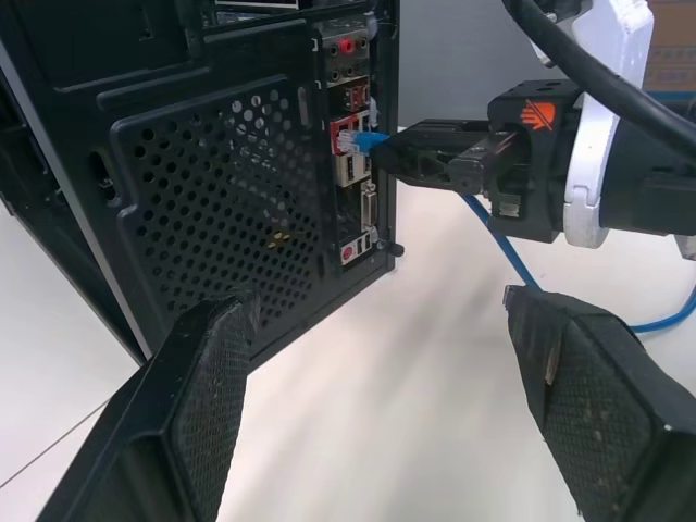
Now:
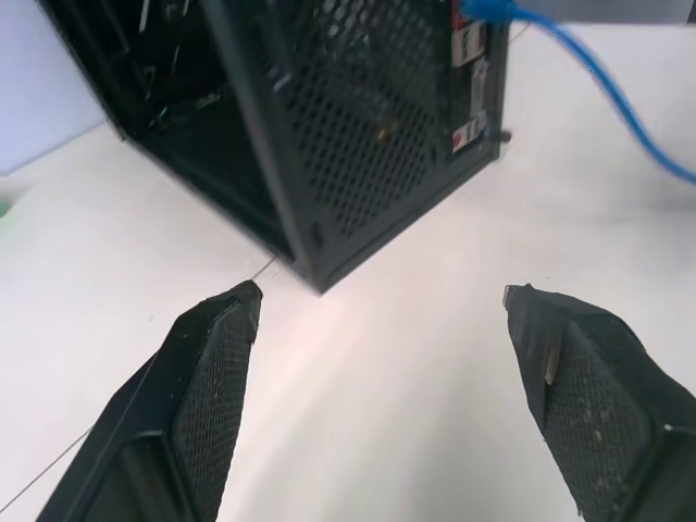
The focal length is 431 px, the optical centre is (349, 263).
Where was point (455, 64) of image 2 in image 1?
[340, 185]
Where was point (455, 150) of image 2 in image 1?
[344, 263]
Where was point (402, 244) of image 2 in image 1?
[284, 359]
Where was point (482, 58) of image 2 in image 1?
[368, 180]
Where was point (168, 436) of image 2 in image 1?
on the gripper
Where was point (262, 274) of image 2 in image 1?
hidden
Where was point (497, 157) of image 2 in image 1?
[392, 268]
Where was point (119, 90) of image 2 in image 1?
[10, 165]
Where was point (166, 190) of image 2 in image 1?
[47, 276]
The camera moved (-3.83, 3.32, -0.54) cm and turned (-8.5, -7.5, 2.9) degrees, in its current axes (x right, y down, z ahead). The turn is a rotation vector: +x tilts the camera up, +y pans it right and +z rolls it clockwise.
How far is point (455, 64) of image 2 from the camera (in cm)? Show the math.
Same point in image 1: (340, 185)
Lens distortion: small
With the camera's turn undone = (340, 185) rotated by (8.5, 7.5, -2.9) degrees = (392, 115)
Disparity in x = 392 - 455 = -63 px
Pixels from centre = 392 - 349 = 43 px
Depth = (focal length * move right - pixels from centre * move ahead) / disparity = (431 * (-3.83) - 43 * (-0.54)) / (-63) = (-1650.73 - (-23.22)) / (-63) = -1627.51 / (-63) = 25.8 cm
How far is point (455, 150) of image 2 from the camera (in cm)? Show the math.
Same point in image 1: (344, 263)
Lens distortion: small
With the camera's turn undone = (344, 263) rotated by (8.5, 7.5, -2.9) degrees = (399, 197)
Disparity in x = 399 - 455 = -56 px
Pixels from centre = 399 - 349 = 50 px
Depth = (focal length * move right - pixels from centre * move ahead) / disparity = (431 * (-3.83) - 50 * (-0.54)) / (-56) = (-1650.73 - (-27)) / (-56) = -1623.73 / (-56) = 29.0 cm
